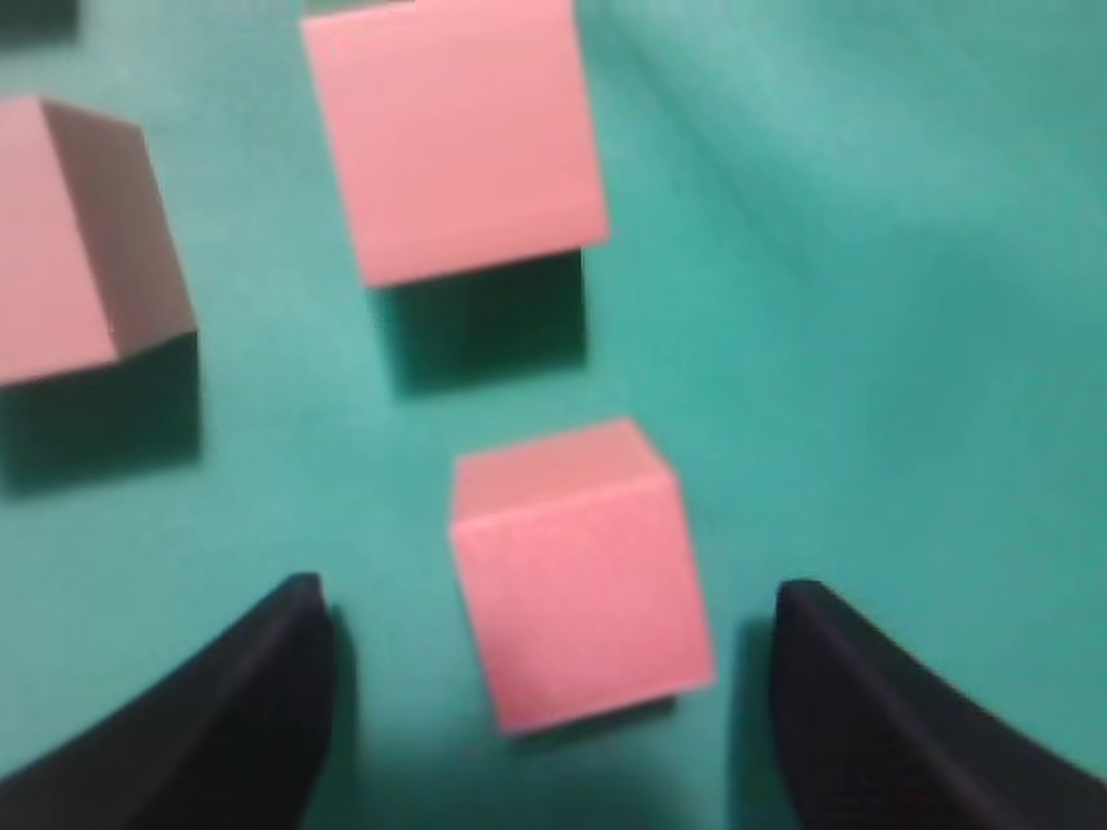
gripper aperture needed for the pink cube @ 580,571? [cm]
3.0 cm.
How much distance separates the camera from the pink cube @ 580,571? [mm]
109 mm.
